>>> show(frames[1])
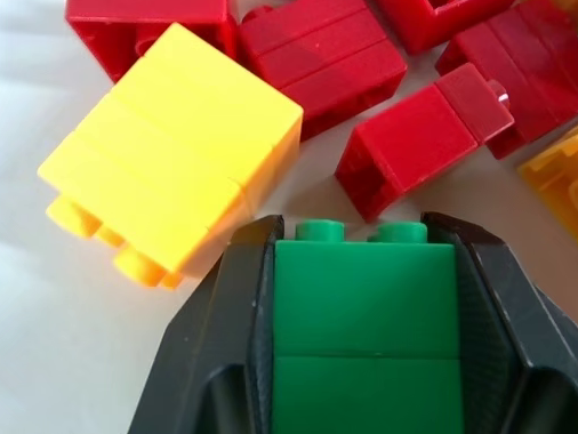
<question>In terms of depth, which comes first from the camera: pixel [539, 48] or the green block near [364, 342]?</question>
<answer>The green block near [364, 342].</answer>
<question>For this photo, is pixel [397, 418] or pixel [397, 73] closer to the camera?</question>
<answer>Pixel [397, 418].</answer>
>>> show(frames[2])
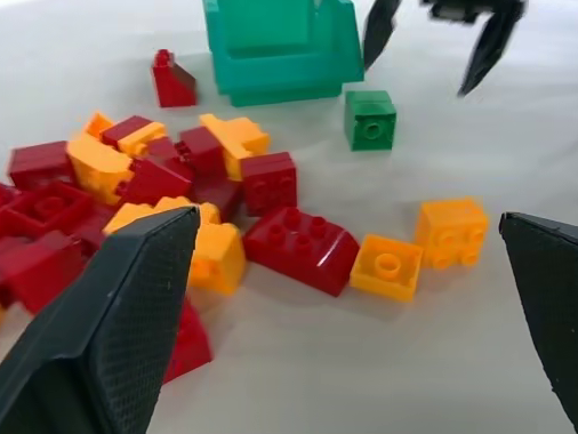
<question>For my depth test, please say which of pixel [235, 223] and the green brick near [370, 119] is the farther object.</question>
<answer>The green brick near [370, 119].</answer>
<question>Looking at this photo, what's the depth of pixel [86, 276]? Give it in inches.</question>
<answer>2.8 in.</answer>
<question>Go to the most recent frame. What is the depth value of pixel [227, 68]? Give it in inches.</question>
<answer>13.6 in.</answer>
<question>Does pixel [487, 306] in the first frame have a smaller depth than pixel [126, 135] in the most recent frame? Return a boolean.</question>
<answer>True</answer>
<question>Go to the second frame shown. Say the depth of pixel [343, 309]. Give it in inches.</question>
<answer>8.0 in.</answer>
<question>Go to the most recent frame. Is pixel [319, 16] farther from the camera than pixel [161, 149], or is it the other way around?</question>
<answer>Pixel [319, 16].</answer>
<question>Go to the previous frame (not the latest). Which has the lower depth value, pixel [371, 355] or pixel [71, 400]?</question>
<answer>Pixel [371, 355].</answer>
